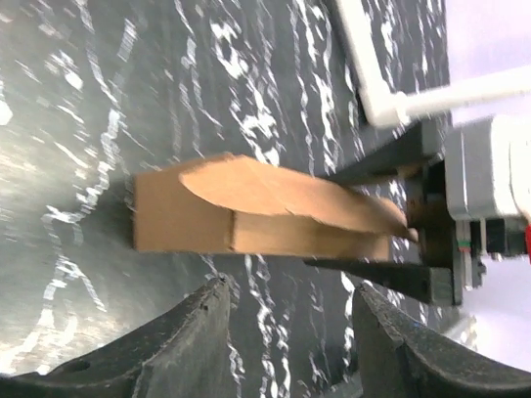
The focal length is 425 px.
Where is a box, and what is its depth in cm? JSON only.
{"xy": [260, 210], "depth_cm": 21.2}
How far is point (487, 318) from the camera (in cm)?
79.1
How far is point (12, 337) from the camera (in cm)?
22.1
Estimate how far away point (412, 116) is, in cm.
48.4
